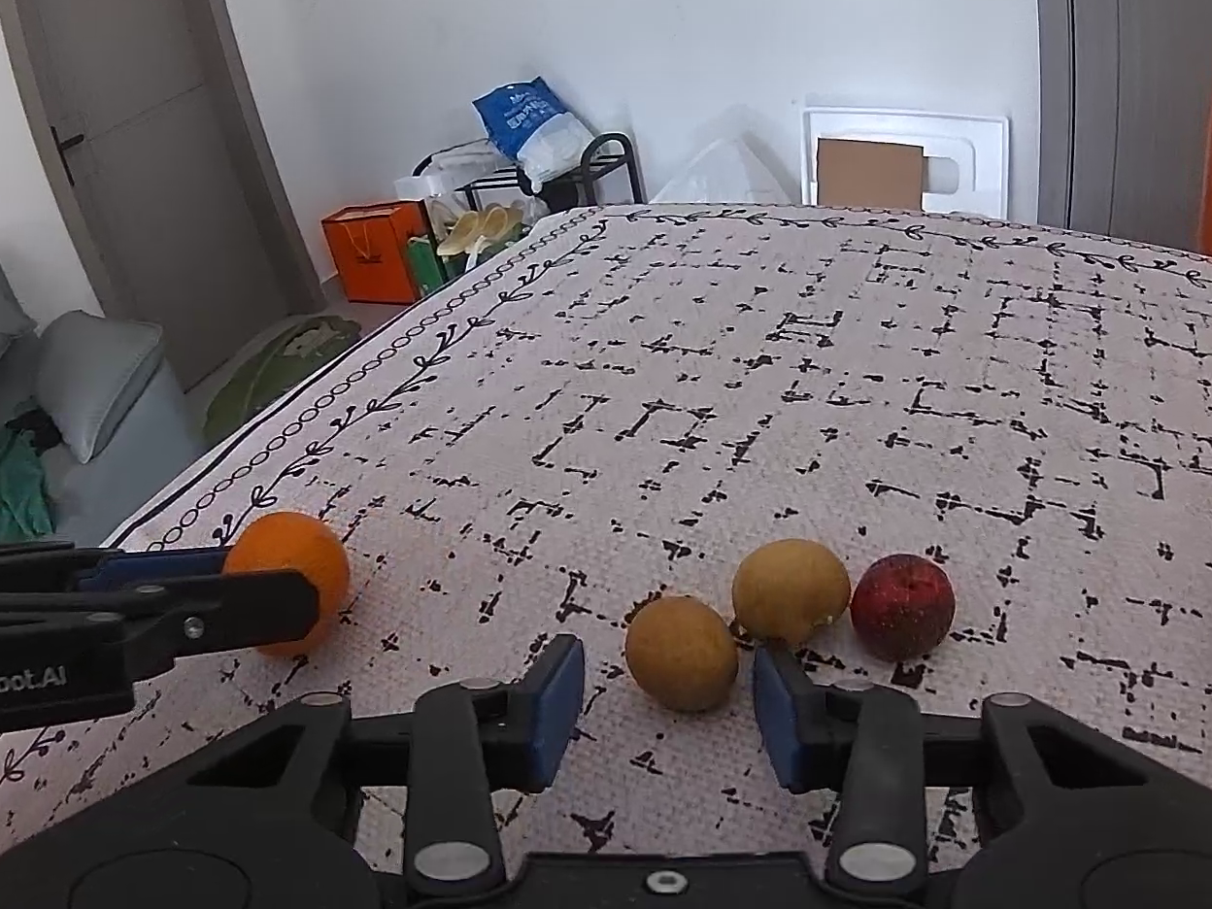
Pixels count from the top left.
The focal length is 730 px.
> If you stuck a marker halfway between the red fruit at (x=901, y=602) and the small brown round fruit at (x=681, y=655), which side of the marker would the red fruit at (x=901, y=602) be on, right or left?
right
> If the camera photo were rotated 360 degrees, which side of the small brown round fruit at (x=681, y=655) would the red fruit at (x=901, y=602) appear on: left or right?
right
